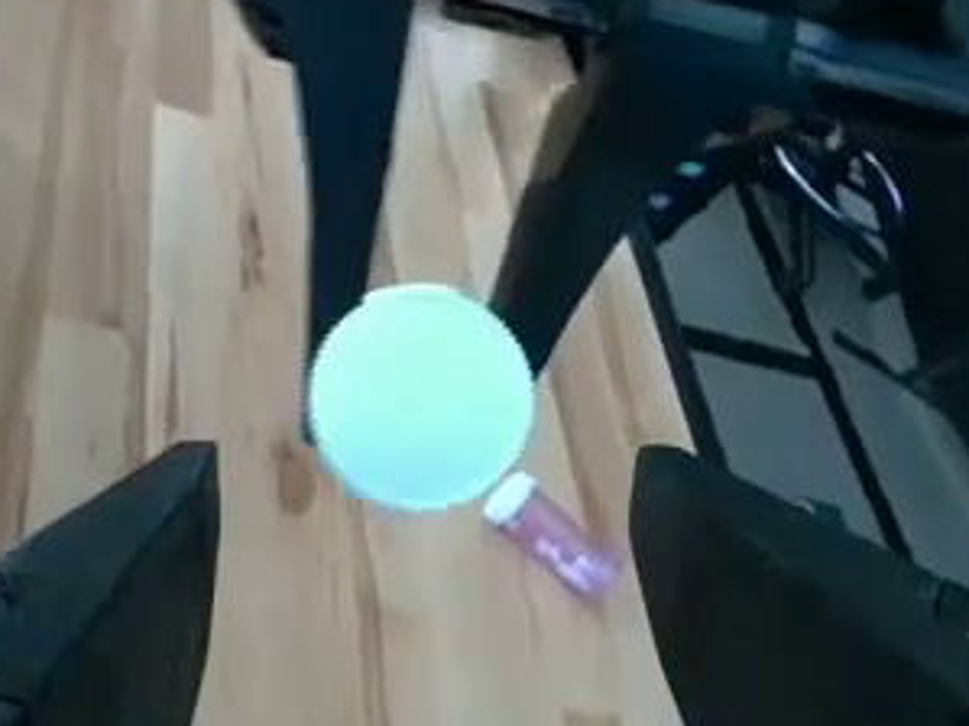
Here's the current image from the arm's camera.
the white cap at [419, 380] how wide 2.6 cm
